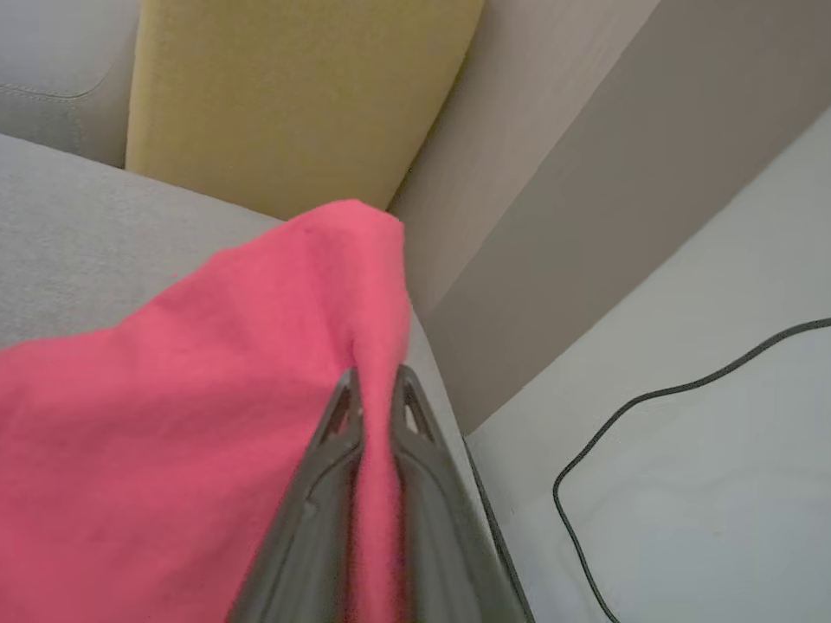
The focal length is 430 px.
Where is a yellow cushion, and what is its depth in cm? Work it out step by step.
Position in the image: (292, 87)
Endpoints: (130, 109), (438, 109)
Size in the image = 438 - 130 = 308 px
Real size ≈ 31.6 cm
Depth = focal length * real size / size in the image = 430 * 31.6 / 308 = 44.1 cm
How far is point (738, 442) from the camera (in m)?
0.413
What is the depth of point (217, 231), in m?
0.357
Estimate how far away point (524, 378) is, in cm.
63.2
